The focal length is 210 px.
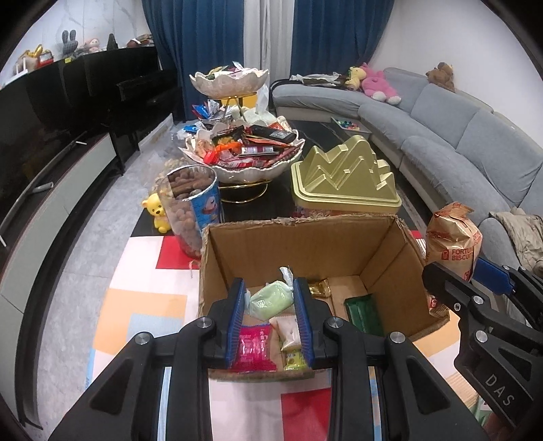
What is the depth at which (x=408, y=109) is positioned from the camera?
146.2 centimetres

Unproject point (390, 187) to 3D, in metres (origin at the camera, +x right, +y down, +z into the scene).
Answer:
(0.218, -0.078, 0.324)

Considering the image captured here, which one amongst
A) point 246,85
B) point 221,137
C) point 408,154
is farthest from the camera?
point 408,154

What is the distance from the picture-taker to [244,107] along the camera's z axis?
737 millimetres

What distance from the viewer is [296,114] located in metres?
1.612

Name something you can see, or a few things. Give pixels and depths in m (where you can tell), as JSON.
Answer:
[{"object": "gold mountain-shaped tin", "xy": [343, 179], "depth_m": 0.319}, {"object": "dark TV cabinet", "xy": [68, 175]}, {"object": "small green wrapped snack", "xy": [271, 300], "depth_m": 0.117}, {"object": "open cardboard box", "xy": [305, 244], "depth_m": 0.248}]

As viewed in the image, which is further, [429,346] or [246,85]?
[246,85]

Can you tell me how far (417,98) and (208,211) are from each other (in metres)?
2.204

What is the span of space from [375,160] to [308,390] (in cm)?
37.4

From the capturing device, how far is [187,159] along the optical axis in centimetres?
38.3

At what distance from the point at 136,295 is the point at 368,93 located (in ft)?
7.971

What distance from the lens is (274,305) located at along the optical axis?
0.381ft

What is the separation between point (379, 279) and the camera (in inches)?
10.94

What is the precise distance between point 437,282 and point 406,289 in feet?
0.482

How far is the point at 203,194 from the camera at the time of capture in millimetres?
276

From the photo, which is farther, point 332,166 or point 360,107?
point 360,107

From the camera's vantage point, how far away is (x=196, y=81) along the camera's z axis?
362 mm

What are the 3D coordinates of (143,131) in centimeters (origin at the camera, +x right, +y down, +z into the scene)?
(-133.7, -105.2, 174.5)
